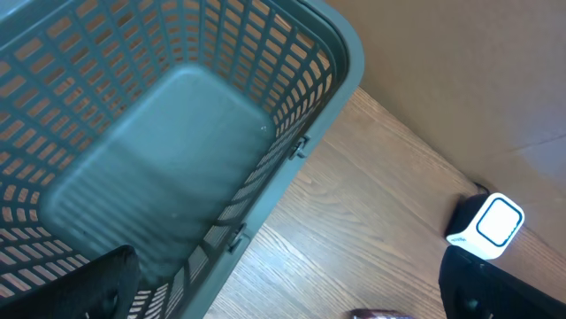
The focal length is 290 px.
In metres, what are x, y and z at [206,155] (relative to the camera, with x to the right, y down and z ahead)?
(-0.139, -0.010, 0.511)

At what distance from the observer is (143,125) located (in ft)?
1.63

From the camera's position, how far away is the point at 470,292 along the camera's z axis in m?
0.07

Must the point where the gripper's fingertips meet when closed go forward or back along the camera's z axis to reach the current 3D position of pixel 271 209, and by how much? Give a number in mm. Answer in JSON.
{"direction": "forward", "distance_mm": 166}

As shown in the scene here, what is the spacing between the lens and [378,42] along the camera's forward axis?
1.869 ft

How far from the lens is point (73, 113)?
38.6 centimetres

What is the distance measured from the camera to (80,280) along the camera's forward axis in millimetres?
69

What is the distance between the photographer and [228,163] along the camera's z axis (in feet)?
1.69

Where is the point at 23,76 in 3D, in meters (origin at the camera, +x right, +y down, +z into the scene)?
(-0.268, -0.087, 0.292)

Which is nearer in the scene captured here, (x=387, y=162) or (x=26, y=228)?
(x=26, y=228)

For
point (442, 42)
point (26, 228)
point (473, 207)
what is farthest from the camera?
point (473, 207)

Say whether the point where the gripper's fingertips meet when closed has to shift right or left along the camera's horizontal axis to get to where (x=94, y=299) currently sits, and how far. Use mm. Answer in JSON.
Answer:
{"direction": "left", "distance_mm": 46}

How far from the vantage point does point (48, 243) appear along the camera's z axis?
386 mm

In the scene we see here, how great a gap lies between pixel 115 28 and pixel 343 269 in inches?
20.76

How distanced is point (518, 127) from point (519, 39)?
17.0 cm

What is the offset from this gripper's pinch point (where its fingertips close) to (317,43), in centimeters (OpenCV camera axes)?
(4.2, -18.0, 26.2)

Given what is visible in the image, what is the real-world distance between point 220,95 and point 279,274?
34.7 cm

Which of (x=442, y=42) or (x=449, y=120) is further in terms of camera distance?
(x=449, y=120)

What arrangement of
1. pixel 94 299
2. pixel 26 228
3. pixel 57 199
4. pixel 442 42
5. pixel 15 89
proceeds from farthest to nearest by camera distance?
pixel 442 42, pixel 57 199, pixel 26 228, pixel 15 89, pixel 94 299

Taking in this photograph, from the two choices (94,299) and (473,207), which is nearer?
(94,299)

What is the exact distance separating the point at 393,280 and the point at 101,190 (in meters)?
0.55

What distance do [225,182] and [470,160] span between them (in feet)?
1.76

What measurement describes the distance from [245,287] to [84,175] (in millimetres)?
320

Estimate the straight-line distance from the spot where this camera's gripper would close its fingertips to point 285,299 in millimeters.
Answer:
459

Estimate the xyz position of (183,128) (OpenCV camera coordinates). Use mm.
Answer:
(-181, -58, 513)

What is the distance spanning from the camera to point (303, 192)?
56.4 centimetres

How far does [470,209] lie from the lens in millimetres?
597
